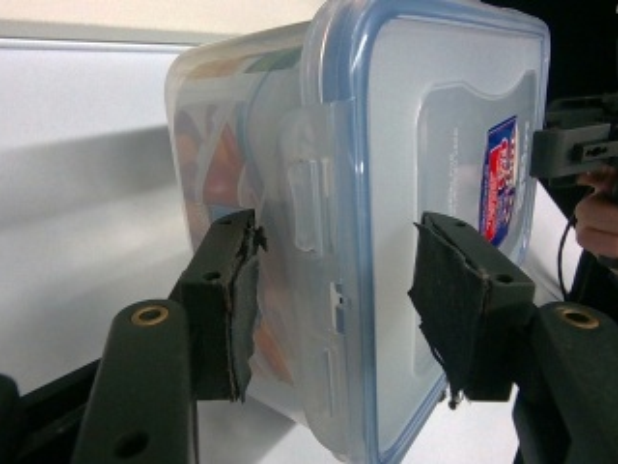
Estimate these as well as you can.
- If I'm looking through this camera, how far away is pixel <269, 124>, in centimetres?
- 10.5 cm.
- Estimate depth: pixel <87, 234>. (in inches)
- 6.2 in.
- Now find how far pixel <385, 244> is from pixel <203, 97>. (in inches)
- 3.0 in.
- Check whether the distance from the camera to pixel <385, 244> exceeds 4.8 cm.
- Yes.
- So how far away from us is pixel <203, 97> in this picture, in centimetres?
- 13.3 cm.
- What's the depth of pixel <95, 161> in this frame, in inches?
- 6.9 in.
